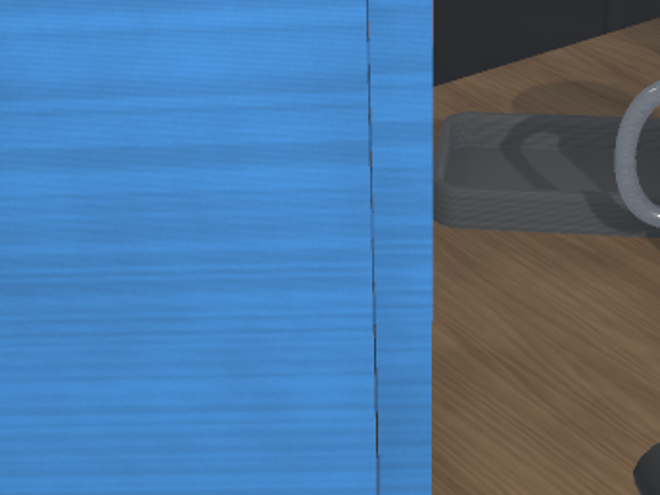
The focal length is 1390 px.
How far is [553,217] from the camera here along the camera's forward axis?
71.8cm

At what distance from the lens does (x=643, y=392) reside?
0.60 meters

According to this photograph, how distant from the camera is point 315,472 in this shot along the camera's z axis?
1.166ft

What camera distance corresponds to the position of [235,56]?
0.982ft

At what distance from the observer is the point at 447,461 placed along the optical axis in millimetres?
562

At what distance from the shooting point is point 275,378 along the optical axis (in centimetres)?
34.1

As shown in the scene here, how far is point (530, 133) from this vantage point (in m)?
0.80

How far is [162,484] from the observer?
35.8 cm

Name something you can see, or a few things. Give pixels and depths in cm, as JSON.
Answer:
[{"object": "tray", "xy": [555, 165], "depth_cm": 78.3}]
